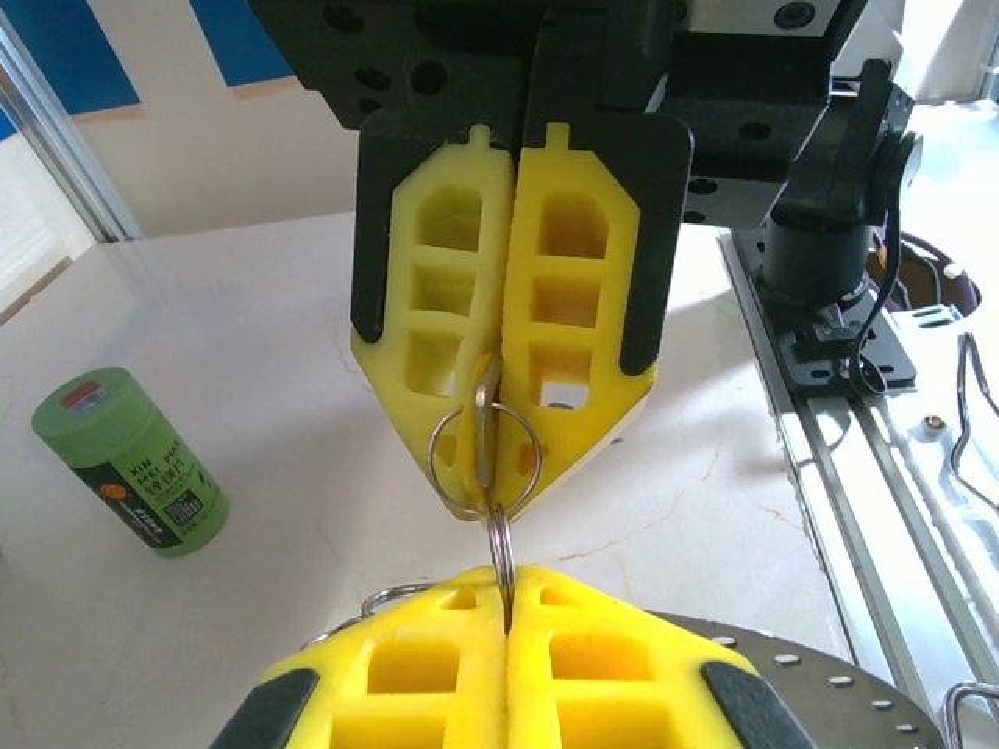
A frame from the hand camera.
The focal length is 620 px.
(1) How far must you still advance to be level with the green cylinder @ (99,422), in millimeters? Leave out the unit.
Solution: 185
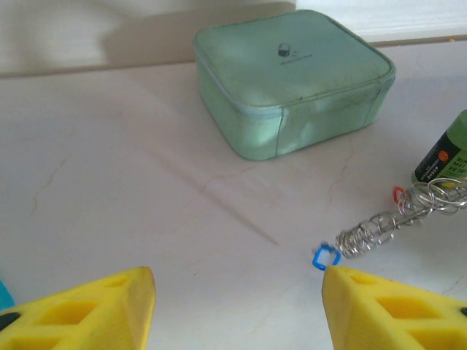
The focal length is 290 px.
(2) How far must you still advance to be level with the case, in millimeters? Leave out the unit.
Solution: 323
